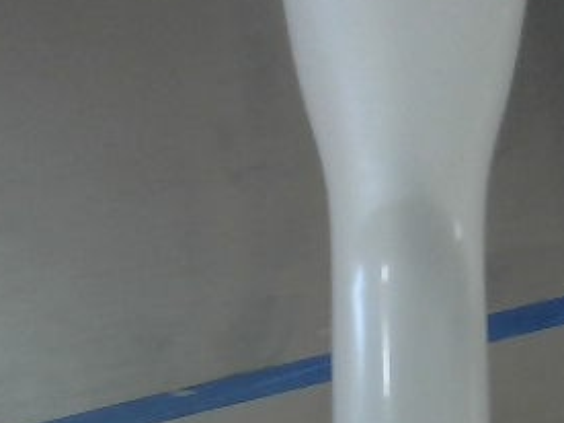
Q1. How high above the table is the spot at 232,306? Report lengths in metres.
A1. 0.000 m.

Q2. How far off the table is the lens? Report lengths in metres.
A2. 0.277 m.

